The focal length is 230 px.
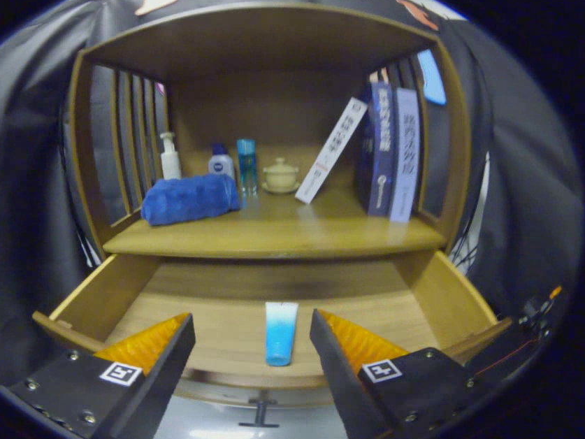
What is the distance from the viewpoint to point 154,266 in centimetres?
36.2

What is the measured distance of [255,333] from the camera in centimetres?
26.7

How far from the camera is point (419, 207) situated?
0.374 m

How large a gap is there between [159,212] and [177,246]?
92 mm

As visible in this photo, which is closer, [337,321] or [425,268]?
[337,321]

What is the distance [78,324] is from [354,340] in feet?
1.010

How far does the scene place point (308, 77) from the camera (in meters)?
0.482

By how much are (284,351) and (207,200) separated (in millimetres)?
283

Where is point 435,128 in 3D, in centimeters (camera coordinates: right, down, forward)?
(50.7, -35.6, 61.5)

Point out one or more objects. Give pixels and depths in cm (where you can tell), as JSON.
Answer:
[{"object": "folded blue towel", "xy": [189, 198], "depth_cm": 34.1}, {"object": "open drawer", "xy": [103, 296], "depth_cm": 22.1}, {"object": "shelf", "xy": [278, 238], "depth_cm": 31.0}, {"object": "book", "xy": [330, 149], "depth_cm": 40.4}, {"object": "glossy plastic tube", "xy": [280, 332]}]

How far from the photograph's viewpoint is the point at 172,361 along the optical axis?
80mm

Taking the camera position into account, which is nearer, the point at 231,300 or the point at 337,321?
the point at 337,321

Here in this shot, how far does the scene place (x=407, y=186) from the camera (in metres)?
0.334

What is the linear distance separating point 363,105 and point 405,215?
0.765 feet

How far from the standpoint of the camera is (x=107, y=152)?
480mm

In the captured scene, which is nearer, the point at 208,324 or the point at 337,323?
the point at 337,323

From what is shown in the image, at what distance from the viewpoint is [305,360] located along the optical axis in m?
0.230

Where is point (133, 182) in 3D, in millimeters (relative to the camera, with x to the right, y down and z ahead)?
(-303, -89, 362)
